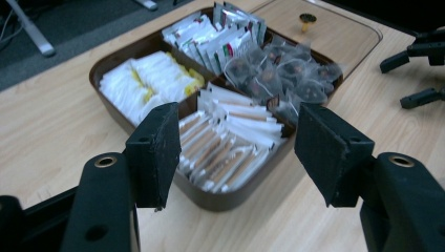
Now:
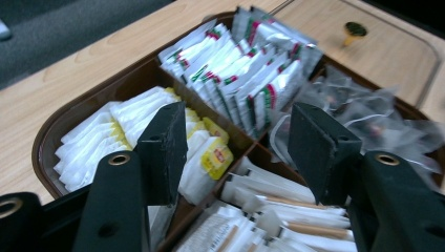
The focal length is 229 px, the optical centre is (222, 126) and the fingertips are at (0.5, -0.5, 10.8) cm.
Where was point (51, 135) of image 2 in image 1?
[97, 73]
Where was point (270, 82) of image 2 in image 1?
[229, 43]
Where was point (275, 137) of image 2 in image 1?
[226, 68]
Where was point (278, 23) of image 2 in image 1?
[240, 11]
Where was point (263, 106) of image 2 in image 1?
[224, 57]
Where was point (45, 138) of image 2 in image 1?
[94, 74]
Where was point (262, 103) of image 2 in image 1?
[224, 55]
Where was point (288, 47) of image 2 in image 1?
[245, 24]
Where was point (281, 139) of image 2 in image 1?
[231, 70]
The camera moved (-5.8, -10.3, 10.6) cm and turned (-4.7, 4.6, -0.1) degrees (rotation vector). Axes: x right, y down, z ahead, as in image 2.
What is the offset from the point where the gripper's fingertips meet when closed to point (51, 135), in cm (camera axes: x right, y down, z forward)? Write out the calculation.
Match in image 1: (97, 73)
Lens distortion: small
With the camera's turn undone = (97, 73) rotated by (4.7, -4.6, 0.1) degrees = (69, 49)
Shift in y = 49 − 135 = -86 px
Pixels from centre = 49 − 126 = -77 px
Depth = (focal length × move down − pixels from centre × move ahead) ÷ shift = (229 × (-10.3) − (-77) × 10.6) ÷ (-86) = (-2358.7 − (-816.2)) ÷ (-86) = -1542.5 ÷ (-86) = 17.9 cm
Right of the camera ≈ -13.5 cm
Down from the camera ≈ 0.8 cm
From the fingertips = (right, down, depth) − fingertips = (-13.5, 0.8, 17.9) − (0.5, -0.5, 10.8) = (-14.0, 1.3, 7.1) cm
Between the fingers? no
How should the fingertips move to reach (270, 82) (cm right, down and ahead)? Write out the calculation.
Match in image 1: (229, 43)
Lens distortion: small
With the camera's turn undone = (229, 43) rotated by (4.7, -4.6, 0.1) degrees = (211, 21)
Shift in y = 21 − 82 = -61 px
Pixels from centre = 21 − 126 = -105 px
Depth = (focal length × move down − pixels from centre × move ahead) ÷ shift = (229 × (-10.3) − (-105) × 10.6) ÷ (-61) = (-2358.7 − (-1113)) ÷ (-61) = -1245.7 ÷ (-61) = 20.4 cm
Right of the camera = (x − centre x) × depth ÷ focal length = (270 − 222) × 20.4 ÷ 229 = 4.3 cm
Down from the camera = (y − centre y) × depth ÷ focal length = (82 − 126) × 20.4 ÷ 229 = -3.9 cm
From the fingertips = (right, down, depth) − fingertips = (4.3, -3.9, 20.4) − (0.5, -0.5, 10.8) = (3.8, -3.4, 9.6) cm
Between the fingers? no
